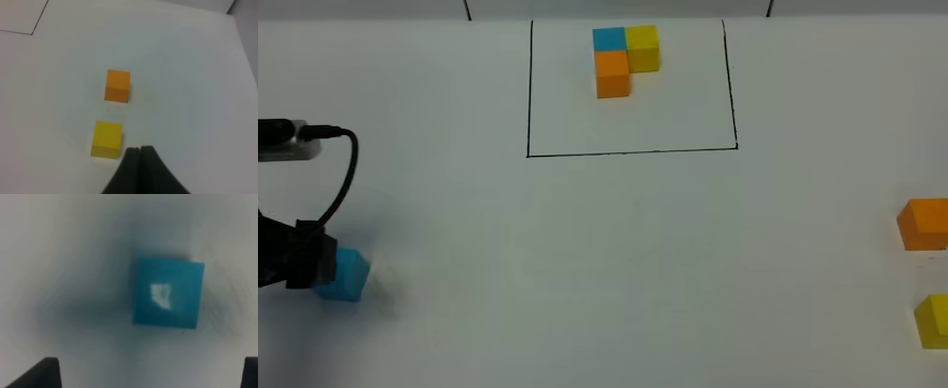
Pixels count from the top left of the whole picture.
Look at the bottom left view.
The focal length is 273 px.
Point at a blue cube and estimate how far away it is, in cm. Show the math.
Location: (169, 293)
Opposite edges: (164, 325), (172, 259)
Apparent size = sqrt((172 - 164)^2 + (325 - 259)^2) = 66 px
Real size: about 4.4 cm
Distance from the camera = focal length * real size / apparent size = 273 * 4.4 / 66 = 18.2 cm
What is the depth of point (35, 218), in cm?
21.0
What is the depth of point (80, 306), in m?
0.218
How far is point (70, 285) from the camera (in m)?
0.215
